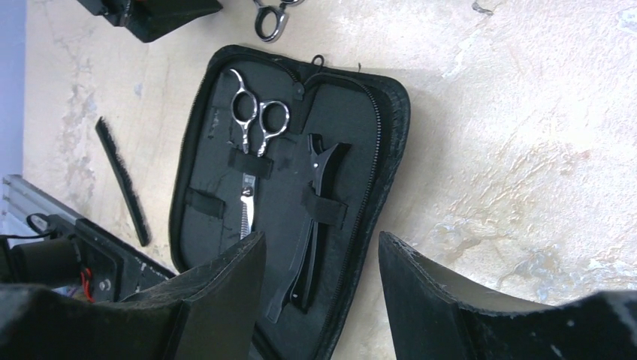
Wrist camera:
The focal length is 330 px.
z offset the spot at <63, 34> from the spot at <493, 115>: 27 centimetres
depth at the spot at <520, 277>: 17 centimetres
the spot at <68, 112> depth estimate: 45 centimetres
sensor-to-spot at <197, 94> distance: 28 centimetres
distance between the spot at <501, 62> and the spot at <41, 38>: 63 centimetres
